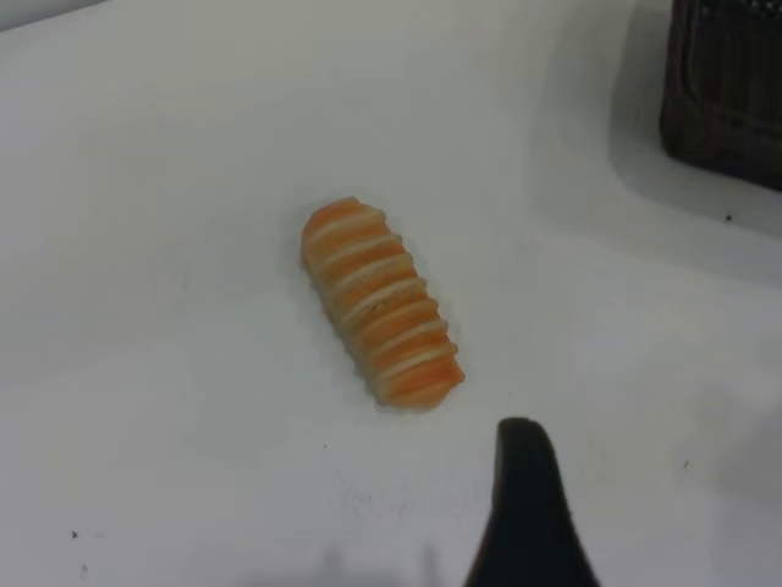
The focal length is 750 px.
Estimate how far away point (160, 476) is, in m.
0.458
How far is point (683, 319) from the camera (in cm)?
51.2
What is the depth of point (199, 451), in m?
0.464
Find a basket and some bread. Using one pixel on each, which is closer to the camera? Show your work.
Basket: pixel (727, 92), depth ≈ 55.2 cm
Bread: pixel (381, 303), depth ≈ 45.9 cm
Comparison: 45.9 < 55.2
Answer: bread
